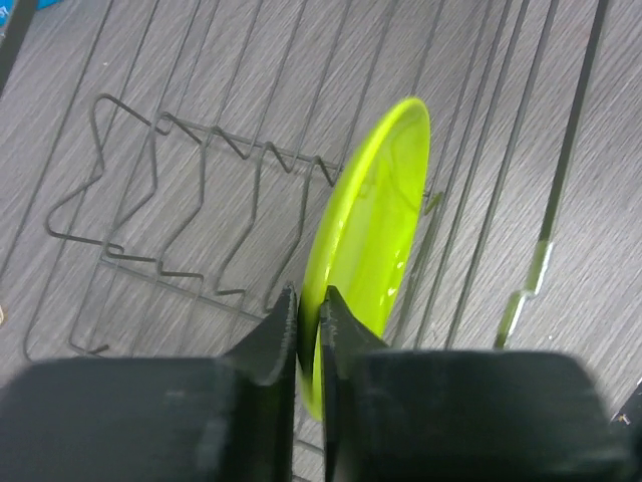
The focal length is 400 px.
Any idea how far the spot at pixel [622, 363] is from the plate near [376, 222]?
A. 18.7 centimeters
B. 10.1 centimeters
A
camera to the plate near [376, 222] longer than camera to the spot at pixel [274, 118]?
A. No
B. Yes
A
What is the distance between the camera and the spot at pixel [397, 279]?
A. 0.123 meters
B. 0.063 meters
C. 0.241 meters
C
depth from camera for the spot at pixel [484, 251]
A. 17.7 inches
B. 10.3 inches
B
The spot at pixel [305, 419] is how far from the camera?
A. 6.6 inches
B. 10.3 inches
B
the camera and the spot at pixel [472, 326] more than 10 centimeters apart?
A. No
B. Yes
B
